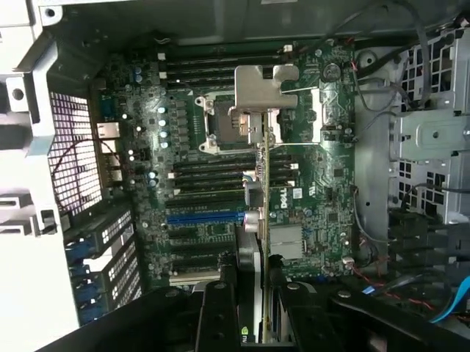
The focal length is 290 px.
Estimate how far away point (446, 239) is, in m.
0.304
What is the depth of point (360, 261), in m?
0.393
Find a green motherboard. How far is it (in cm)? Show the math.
Position in the image: (186, 191)
Opposite edges: (116, 167), (353, 161)
Span in pixels = sqrt((353 - 116)^2 + (167 - 161)^2) = 237 px
Actual span ≈ 29.4 cm
Depth = focal length * actual span / span in pixels = 290 * 29.4 / 237 = 36.0 cm
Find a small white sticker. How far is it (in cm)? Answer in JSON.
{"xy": [297, 191], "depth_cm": 37.1}
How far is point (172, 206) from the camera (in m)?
0.365
